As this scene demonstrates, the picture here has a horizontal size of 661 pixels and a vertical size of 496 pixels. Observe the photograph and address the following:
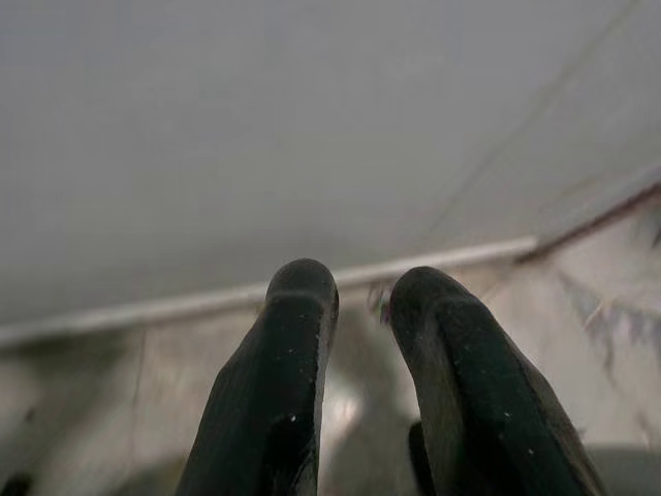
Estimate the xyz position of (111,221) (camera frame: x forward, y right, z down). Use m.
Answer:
(0.313, -0.167, -0.019)

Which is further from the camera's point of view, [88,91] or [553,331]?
[553,331]

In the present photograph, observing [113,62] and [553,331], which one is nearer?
[113,62]

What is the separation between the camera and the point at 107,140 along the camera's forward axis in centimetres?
22.2

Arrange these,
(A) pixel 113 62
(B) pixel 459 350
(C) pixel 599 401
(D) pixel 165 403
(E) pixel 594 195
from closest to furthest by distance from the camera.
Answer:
(B) pixel 459 350
(A) pixel 113 62
(E) pixel 594 195
(D) pixel 165 403
(C) pixel 599 401

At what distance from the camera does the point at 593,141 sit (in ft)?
1.184

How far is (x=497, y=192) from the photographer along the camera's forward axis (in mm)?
436

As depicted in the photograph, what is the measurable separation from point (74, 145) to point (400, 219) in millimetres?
314

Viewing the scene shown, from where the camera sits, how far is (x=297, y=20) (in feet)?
0.576

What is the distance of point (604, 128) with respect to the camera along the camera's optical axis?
34.1 centimetres

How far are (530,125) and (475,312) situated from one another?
0.282 m

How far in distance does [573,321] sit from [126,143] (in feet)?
2.748

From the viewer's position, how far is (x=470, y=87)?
24.7 centimetres

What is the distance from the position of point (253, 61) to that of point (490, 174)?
262 mm

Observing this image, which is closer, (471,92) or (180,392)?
(471,92)

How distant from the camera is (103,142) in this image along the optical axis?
0.223 meters

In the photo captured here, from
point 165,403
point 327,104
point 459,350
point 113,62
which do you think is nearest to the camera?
point 459,350

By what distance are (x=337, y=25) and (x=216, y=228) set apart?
0.228 m

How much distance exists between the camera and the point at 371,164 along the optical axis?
315 mm

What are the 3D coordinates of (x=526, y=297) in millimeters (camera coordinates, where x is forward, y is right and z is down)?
(793, 367, 96)

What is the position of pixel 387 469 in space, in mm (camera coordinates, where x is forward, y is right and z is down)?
(637, 83, 341)

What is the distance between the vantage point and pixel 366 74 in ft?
0.713

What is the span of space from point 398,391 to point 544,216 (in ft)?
1.146
